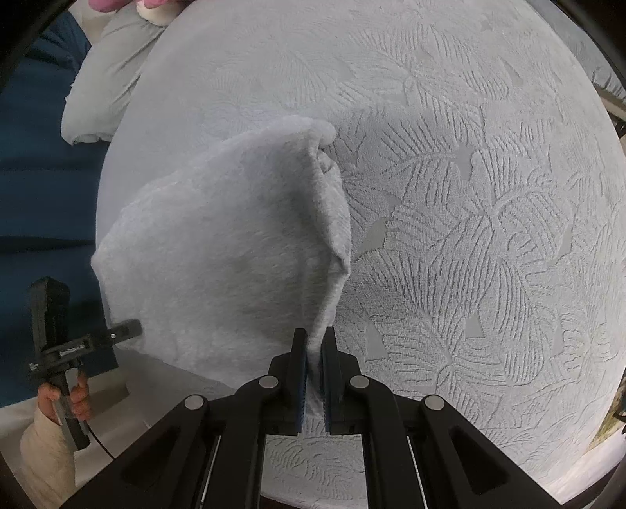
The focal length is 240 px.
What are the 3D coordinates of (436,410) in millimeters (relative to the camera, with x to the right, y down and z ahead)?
(44, 51, 69)

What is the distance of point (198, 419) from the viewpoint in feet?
0.214

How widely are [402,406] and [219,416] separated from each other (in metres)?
0.068

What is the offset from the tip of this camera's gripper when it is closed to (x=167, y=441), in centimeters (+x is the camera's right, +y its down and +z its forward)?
(-5.1, 2.1, -7.5)

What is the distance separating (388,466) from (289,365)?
63mm

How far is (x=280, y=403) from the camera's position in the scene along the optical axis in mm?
83

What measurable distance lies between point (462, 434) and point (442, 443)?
0.039 ft

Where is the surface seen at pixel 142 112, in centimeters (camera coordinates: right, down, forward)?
(-29.7, -27.3, 26.8)

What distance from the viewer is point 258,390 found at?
0.273 ft

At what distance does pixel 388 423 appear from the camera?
65mm

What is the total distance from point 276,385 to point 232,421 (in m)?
0.025

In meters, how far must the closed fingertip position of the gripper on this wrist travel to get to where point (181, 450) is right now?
0.092

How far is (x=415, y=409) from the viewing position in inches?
2.93

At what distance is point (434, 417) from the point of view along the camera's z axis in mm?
66

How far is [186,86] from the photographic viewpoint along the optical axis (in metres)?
0.221

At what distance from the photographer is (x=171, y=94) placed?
0.766 feet

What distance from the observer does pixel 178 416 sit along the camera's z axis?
2.53 inches

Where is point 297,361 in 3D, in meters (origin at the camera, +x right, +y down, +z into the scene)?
(-0.008, 0.041, 0.103)

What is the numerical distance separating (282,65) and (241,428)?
0.274 meters
